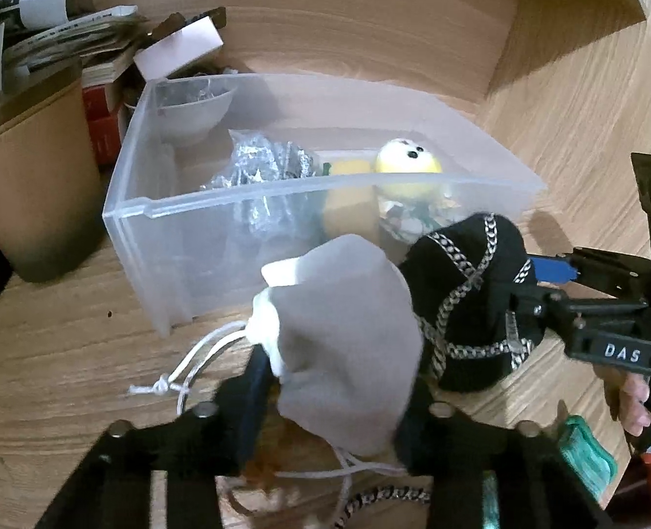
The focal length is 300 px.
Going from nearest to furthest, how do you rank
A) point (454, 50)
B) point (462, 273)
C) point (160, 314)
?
point (160, 314)
point (462, 273)
point (454, 50)

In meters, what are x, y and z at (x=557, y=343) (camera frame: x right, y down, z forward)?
(0.175, 0.057, 0.170)

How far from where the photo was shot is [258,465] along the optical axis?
0.322ft

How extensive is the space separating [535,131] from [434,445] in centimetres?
47.1

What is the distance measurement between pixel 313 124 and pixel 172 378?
0.735 ft

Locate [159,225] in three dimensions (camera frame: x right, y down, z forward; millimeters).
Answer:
(-51, -12, 82)

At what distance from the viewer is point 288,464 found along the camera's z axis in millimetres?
101

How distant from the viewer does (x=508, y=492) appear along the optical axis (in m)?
0.045

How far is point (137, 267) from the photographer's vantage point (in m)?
0.090

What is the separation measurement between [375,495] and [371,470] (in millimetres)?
12

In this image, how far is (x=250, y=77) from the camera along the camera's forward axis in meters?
0.189

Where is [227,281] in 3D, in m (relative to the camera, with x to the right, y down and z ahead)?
(-0.042, 0.007, 0.123)

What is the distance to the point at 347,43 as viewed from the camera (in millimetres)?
289

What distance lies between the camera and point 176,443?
5.9cm

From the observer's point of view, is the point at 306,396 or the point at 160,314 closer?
the point at 306,396

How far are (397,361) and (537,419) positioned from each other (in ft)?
0.426

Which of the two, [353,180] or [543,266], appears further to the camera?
[543,266]

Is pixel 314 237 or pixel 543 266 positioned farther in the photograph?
pixel 543 266

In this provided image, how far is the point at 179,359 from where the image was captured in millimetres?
122

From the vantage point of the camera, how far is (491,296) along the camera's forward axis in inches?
5.39

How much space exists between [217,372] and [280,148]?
0.442 feet

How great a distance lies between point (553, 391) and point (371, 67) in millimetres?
394

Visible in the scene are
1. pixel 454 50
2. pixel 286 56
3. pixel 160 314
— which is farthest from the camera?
pixel 454 50
